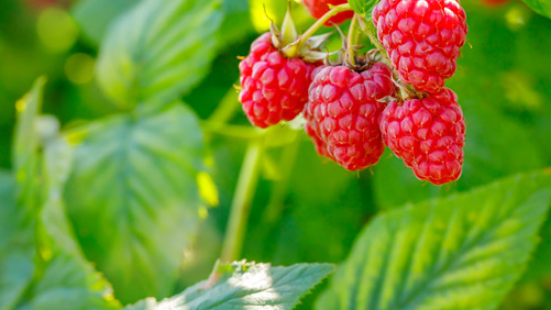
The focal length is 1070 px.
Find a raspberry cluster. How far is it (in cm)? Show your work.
Location: (367, 81)
Edge pixels: (284, 26), (462, 141)
Size in pixels = sqrt((462 - 284)**2 + (141 - 26)**2) = 212 px
True size ~ 4.4 cm
Distance from the camera = focal length * true size / size in pixels = 1070 * 4.4 / 212 = 22.2 cm
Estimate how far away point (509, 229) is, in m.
0.264
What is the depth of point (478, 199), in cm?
26.8
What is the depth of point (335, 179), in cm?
32.7
